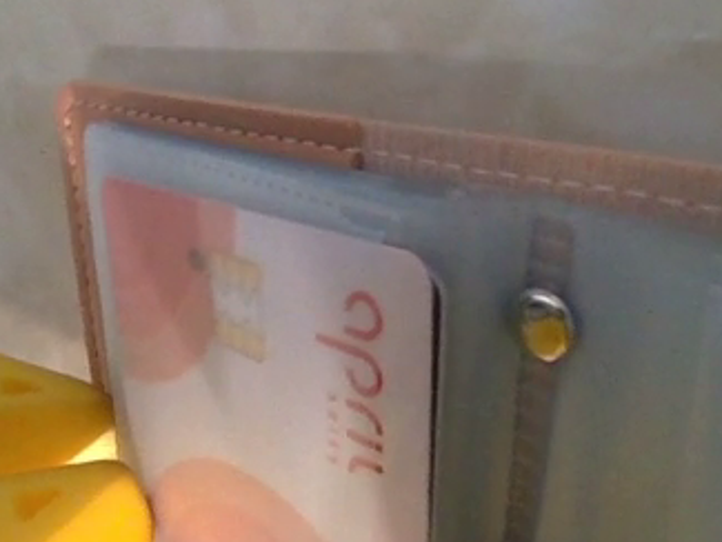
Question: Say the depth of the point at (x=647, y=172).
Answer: Maybe 8.0 cm.

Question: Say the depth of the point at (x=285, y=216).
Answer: Maybe 9.1 cm.

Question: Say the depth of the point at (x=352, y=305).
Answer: Maybe 8.7 cm.

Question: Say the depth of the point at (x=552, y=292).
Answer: Maybe 8.4 cm.

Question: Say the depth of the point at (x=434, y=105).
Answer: Maybe 9.4 cm.

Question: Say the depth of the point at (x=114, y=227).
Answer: Maybe 11.3 cm.

